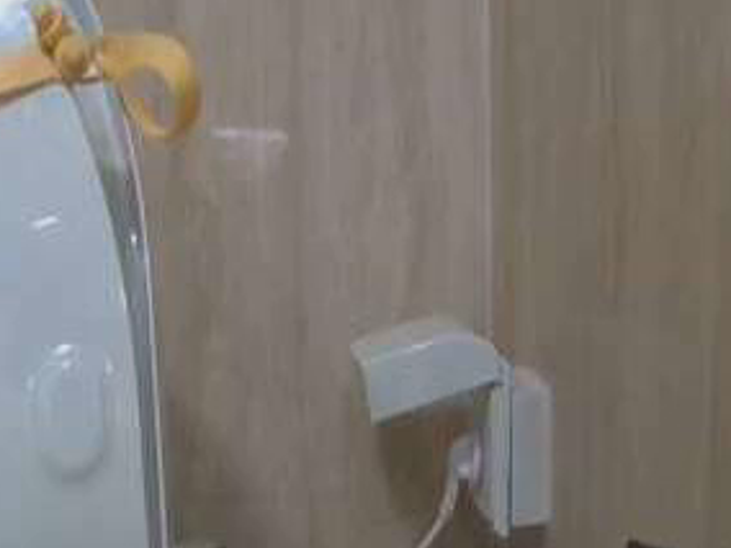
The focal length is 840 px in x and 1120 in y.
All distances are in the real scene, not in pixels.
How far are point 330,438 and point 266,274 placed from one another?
128mm

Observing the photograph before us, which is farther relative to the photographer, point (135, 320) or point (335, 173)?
point (335, 173)

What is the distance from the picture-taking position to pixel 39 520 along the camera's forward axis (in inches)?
15.29

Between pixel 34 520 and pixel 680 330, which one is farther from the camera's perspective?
pixel 680 330

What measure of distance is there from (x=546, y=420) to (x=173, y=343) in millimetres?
336

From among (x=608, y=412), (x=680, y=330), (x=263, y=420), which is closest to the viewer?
(x=680, y=330)

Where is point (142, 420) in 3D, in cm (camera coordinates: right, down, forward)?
(-10.7, 5.3, 40.4)

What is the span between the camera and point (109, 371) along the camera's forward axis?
1.330 feet

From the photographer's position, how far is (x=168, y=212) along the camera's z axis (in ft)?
2.491

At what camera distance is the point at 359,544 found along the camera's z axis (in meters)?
0.768

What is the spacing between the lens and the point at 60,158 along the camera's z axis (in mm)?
429

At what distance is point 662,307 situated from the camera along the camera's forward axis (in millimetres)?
577

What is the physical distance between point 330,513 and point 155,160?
290mm

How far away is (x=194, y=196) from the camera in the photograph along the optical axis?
761mm

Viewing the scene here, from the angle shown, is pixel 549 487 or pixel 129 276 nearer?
pixel 129 276

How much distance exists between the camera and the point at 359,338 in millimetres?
777

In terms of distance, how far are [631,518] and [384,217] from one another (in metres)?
0.305

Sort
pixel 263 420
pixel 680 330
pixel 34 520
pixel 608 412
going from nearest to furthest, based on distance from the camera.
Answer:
1. pixel 34 520
2. pixel 680 330
3. pixel 608 412
4. pixel 263 420

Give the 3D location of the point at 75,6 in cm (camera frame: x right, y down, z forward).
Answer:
(-16.3, -11.3, 47.9)

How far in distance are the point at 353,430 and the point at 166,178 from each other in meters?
0.243

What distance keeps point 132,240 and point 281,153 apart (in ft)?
1.150

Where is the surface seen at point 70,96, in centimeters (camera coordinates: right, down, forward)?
(-15.2, -6.9, 43.9)

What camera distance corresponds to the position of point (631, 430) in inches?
24.34
